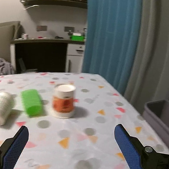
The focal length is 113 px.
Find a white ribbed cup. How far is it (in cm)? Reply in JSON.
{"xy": [0, 108], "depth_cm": 23.9}
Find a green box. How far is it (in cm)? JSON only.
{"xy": [32, 103], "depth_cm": 30.1}
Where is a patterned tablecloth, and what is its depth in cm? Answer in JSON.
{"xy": [65, 156], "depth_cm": 20.7}
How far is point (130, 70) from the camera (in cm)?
57.9
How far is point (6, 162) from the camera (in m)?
0.060
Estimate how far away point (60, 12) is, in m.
1.470
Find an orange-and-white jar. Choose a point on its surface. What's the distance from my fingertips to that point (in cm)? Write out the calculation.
Where the fingertips would meet: pixel (71, 126), depth: about 13.1 cm
Orange-and-white jar: pixel (63, 101), depth: about 28.8 cm
Forward = object depth - fingertip depth = 28.8 - 13.1 = 15.7 cm
Right of the fingertips: about -2.1 cm
Down from the fingertips: about -2.2 cm
Distance = sqrt(forward^2 + right^2 + down^2) = sqrt(15.7^2 + (-2.1)^2 + (-2.2)^2) = 16.0 cm
